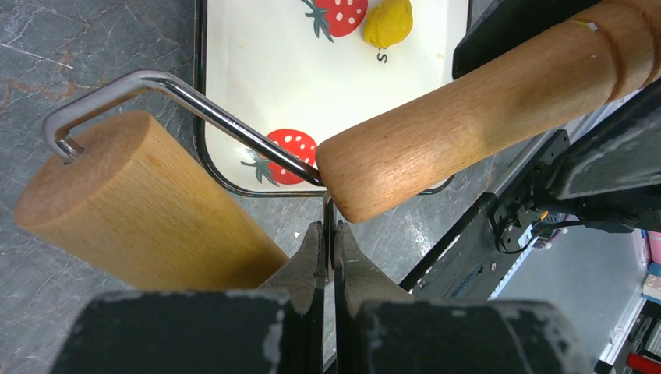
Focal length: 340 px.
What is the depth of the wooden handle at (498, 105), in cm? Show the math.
Actual size ≈ 2.4 cm
Opposite edges: (480, 67), (516, 142)
Size in pixels = √((516 - 480)² + (142 - 67)²) = 83 px
Depth = focal length · actual size / size in pixels = 340 · 2.4 / 83 = 9.8 cm
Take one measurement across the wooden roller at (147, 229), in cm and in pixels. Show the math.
Actual size ≈ 3.5 cm
Opposite edges: (106, 270), (206, 173)
Size in pixels = √((206 - 106)² + (270 - 173)²) = 139 px
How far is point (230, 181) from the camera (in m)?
0.24
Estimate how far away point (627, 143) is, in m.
0.07
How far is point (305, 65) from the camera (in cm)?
27.3
